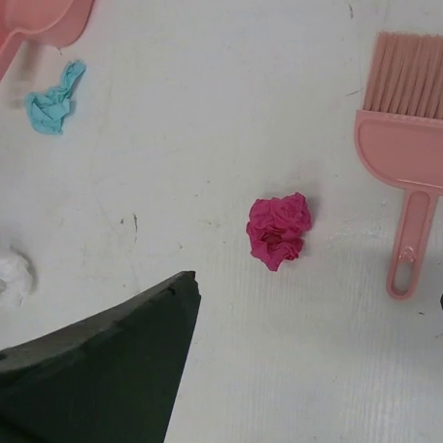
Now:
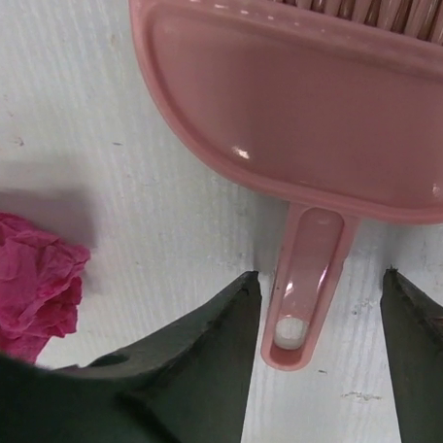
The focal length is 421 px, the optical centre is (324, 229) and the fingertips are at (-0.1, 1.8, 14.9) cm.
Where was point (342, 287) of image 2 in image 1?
[432, 239]
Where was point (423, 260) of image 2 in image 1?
out of view
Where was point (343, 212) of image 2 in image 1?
[429, 192]
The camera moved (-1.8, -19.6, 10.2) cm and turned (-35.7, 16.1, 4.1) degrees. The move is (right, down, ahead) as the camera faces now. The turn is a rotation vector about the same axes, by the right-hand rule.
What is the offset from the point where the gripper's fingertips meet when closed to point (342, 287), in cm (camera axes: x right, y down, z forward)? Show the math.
In image 1: (432, 239)
Lens distortion: small
With the camera's turn undone = (432, 239) rotated by (35.7, -16.1, -4.1) degrees = (307, -61)
Shift in y = -61 - 287 = -348 px
Pixels from centre = -61 - 229 = -290 px
Depth = (focal length * move down - pixels from centre * move ahead) / shift = (421 * (-19.6) - (-290) * 10.2) / (-348) = (-8251.6 - (-2958)) / (-348) = -5293.6 / (-348) = 15.2 cm
Right of the camera = (x - centre x) * depth / focal length = (342 - 324) * 15.2 / 421 = 0.6 cm
Down from the camera = (y - centre y) * depth / focal length = (287 - 229) * 15.2 / 421 = 2.1 cm
From the fingertips = (right, down, depth) - fingertips = (0.6, 2.1, 15.2) - (-0.1, 1.8, 14.9) = (0.7, 0.3, 0.3) cm
Is that point where the fingertips would close? yes
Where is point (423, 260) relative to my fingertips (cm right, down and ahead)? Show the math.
In image 1: out of view, so can't triangulate
Estimated depth ≈ 14.9 cm
Right of the camera = (x - centre x) * depth / focal length = (423 - 324) * 14.9 / 421 = 3.5 cm
Down from the camera = (y - centre y) * depth / focal length = (260 - 229) * 14.9 / 421 = 1.1 cm
From the fingertips = (right, down, depth) - fingertips = (3.5, 1.1, 14.9) - (-0.1, 1.8, 14.9) = (3.6, -0.7, 0.0) cm
Is that point where the fingertips would close? maybe
